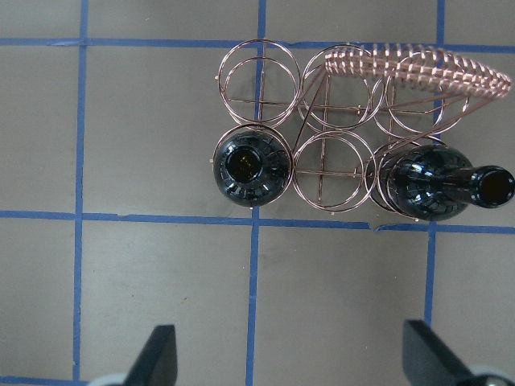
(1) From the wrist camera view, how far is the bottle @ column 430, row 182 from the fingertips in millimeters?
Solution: ~217 millimetres
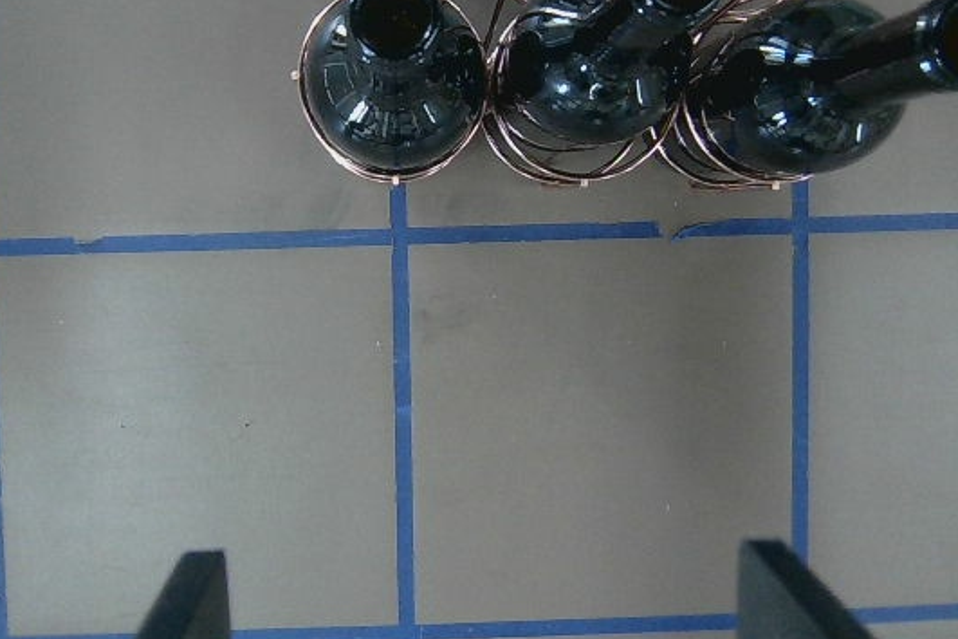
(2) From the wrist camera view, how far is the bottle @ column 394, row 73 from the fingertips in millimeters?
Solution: ~142 millimetres
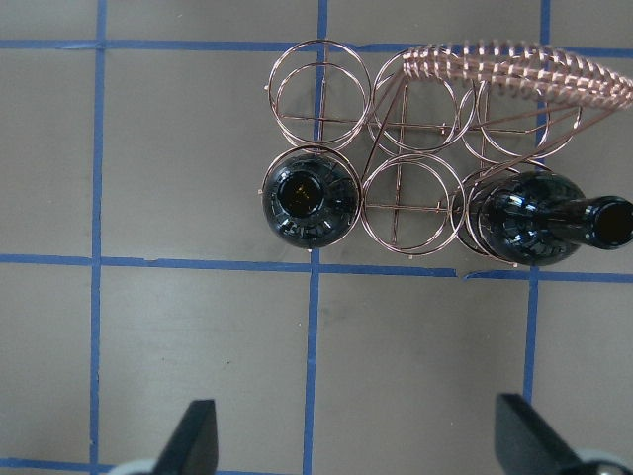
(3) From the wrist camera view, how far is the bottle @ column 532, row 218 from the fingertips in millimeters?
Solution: ~216 millimetres
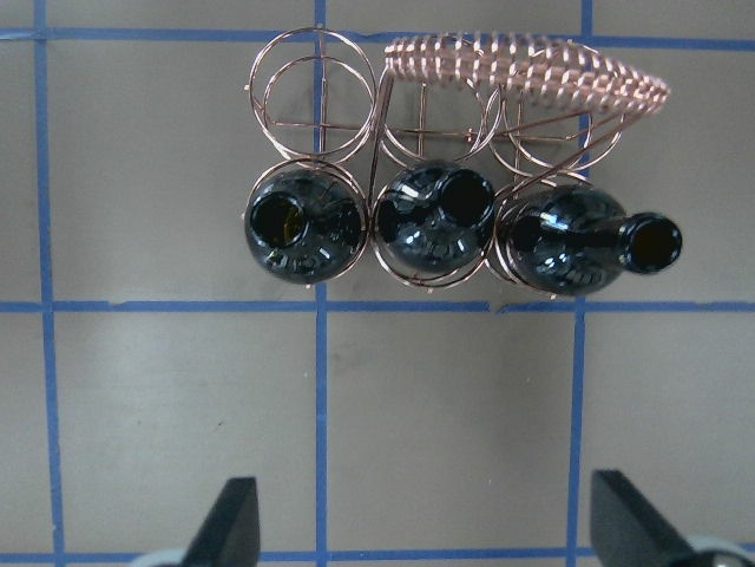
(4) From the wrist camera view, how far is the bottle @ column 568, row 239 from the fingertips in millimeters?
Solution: ~202 millimetres
